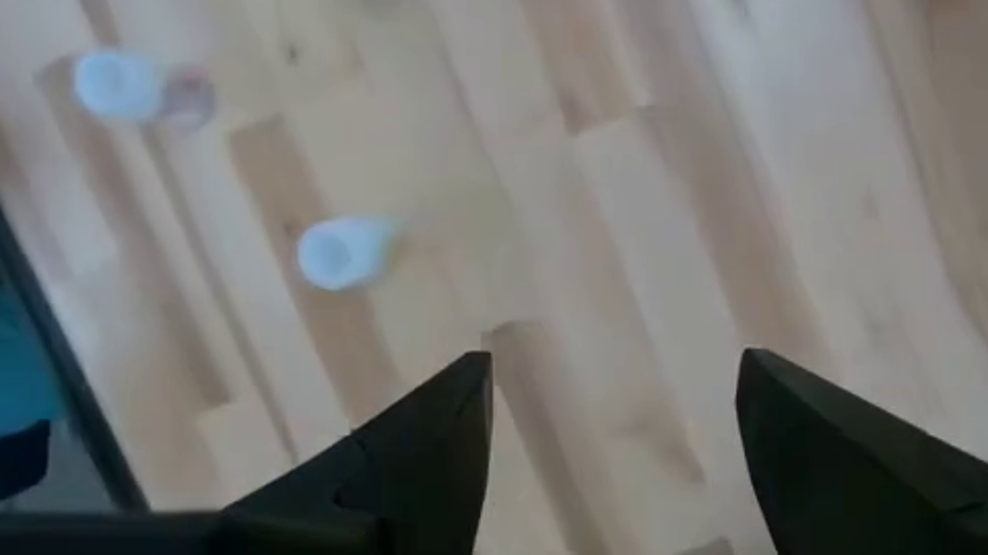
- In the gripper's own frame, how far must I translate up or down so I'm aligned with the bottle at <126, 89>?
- 2.5 centimeters up
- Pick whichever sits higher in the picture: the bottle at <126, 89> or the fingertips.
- the bottle at <126, 89>
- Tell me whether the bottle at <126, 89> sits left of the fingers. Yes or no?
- yes
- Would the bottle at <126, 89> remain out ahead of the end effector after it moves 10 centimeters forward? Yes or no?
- yes
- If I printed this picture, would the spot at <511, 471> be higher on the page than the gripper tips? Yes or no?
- no
